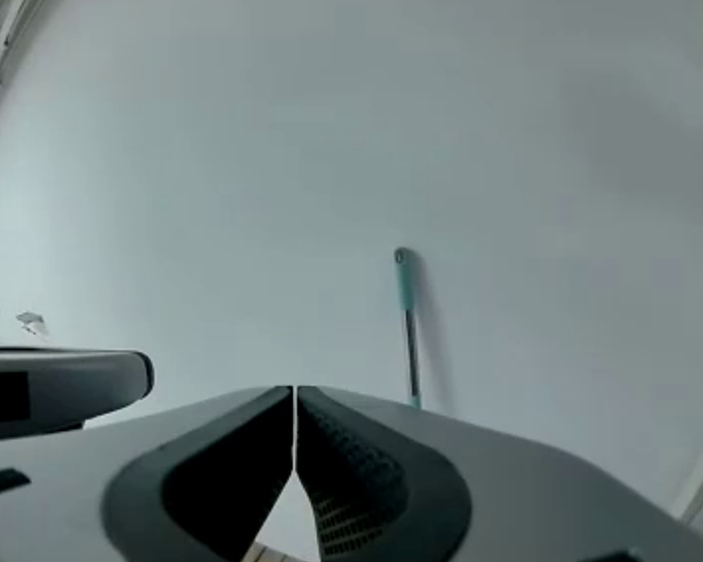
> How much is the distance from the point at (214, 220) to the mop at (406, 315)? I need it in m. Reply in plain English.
The distance separating the point at (214, 220) and the mop at (406, 315) is roughly 0.433 m.
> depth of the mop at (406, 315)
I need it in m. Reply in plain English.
The depth of the mop at (406, 315) is 0.496 m.
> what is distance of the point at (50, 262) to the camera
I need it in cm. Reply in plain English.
The z-distance from the camera to the point at (50, 262) is 96.9 cm.
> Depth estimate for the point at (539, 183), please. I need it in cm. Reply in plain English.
In this image, the depth of the point at (539, 183) is roughly 39.6 cm.
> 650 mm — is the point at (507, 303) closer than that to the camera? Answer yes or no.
yes
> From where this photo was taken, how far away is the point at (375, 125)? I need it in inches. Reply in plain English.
Along the camera's viewing axis, the point at (375, 125) is 17.3 in out.
